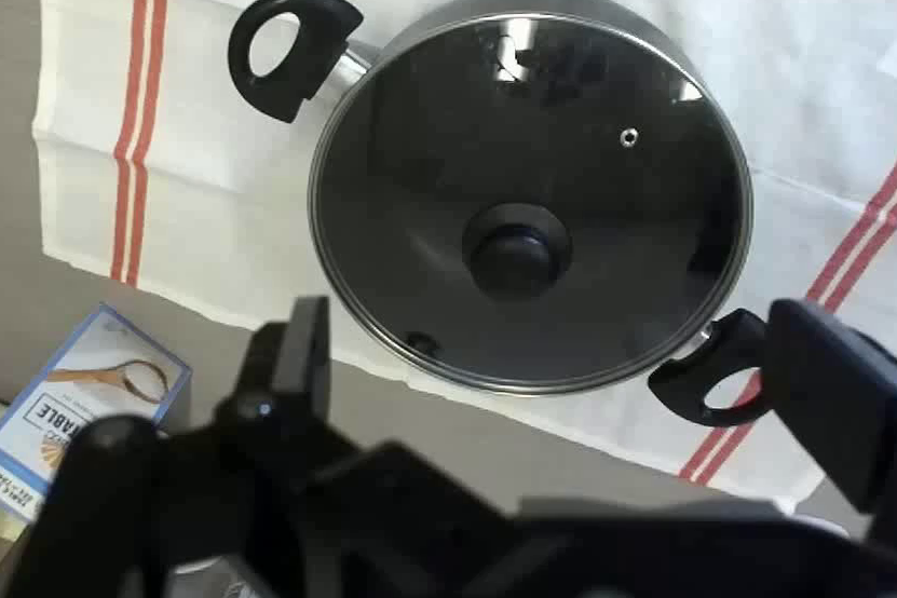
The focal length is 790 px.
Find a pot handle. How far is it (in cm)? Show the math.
Position in the image: (275, 92)
Edges: (240, 14), (330, 74)
Size in pixels = √((330 − 240)² + (74 − 14)²) = 108 px
Real size ≈ 5.8 cm
Distance = focal length × real size ÷ size in pixels = 790 × 5.8 ÷ 108 = 42.4 cm
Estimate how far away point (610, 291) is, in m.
0.453
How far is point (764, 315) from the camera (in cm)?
57.8
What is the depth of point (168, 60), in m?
0.575
